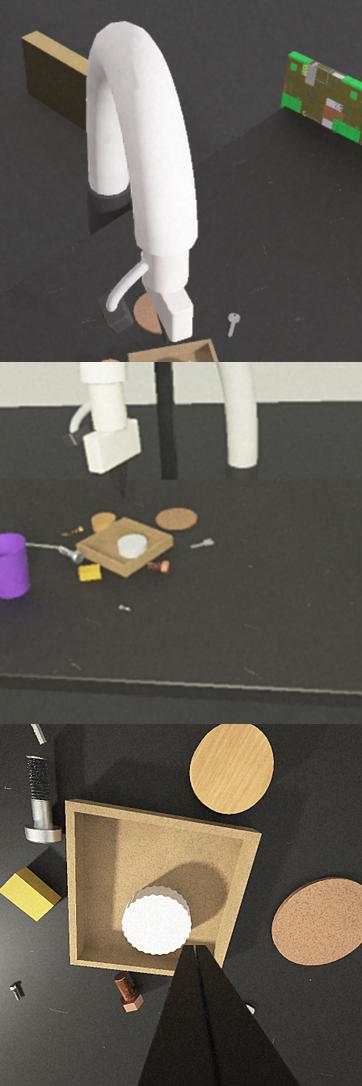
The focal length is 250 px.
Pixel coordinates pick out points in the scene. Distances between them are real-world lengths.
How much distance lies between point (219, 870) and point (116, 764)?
0.338ft

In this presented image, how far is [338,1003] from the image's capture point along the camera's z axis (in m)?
0.267

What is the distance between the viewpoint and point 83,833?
0.182 m

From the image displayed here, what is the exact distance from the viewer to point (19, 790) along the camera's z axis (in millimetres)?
171

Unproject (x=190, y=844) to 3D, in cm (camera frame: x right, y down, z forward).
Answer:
(0.8, -4.5, 18.7)

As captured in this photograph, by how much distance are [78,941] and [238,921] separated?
0.449 feet

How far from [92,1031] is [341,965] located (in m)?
0.270

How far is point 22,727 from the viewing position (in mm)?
156

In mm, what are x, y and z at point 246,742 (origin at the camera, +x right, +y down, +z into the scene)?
(37, -93, 144)

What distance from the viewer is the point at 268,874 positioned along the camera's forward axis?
0.663 feet

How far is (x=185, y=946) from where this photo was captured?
0.116 meters

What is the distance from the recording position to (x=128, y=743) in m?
0.161

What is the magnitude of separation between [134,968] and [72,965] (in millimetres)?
68

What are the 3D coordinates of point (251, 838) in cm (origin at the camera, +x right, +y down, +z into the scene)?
(4.7, -4.5, 16.8)

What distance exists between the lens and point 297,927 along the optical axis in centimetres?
22.0

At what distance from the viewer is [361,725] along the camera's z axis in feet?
0.525

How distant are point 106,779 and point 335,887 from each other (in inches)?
7.58

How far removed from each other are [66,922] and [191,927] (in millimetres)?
110
